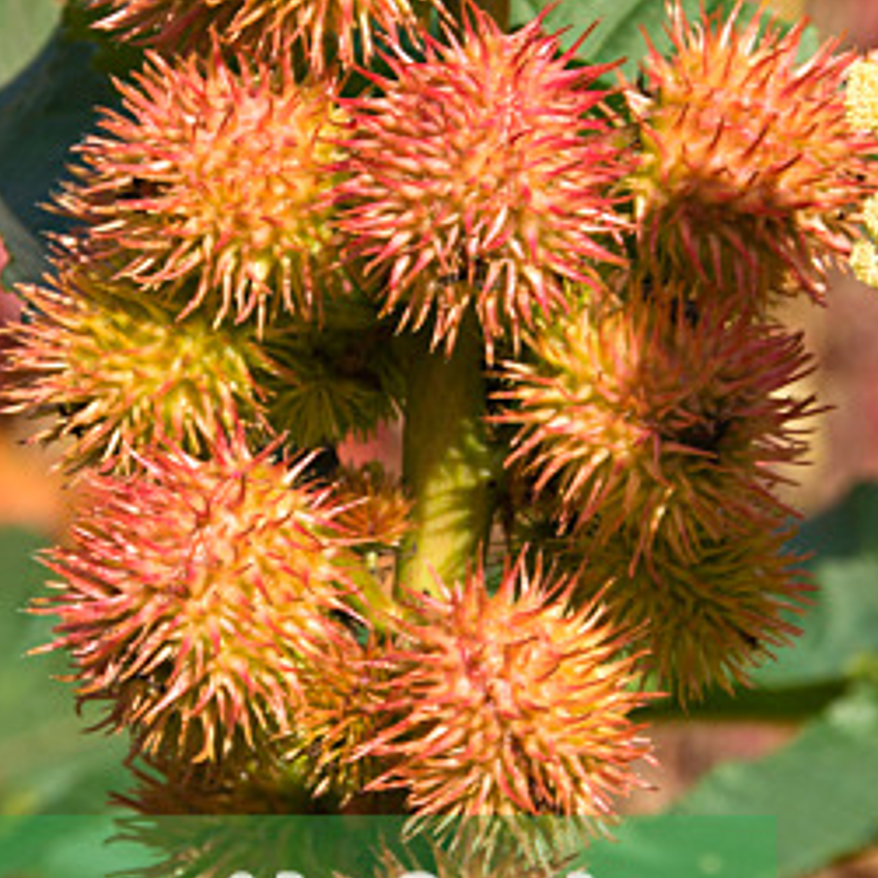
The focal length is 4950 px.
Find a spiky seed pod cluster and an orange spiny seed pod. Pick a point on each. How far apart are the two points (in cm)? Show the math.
Spiky seed pod cluster: at (400, 92), depth ~ 40.8 cm
Orange spiny seed pod: at (480, 183), depth ~ 40.2 cm
Gap across the image ~ 1.0 cm
Depth gap = 40.8 - 40.2 = 0.6 cm
Straight-line distance = sqrt(gap across the image**2 + depth gap**2) = sqrt(1.0**2 + 0.6**2) = 1.2 cm
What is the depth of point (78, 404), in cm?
43.4
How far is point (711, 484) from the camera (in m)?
0.42
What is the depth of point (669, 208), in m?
0.42
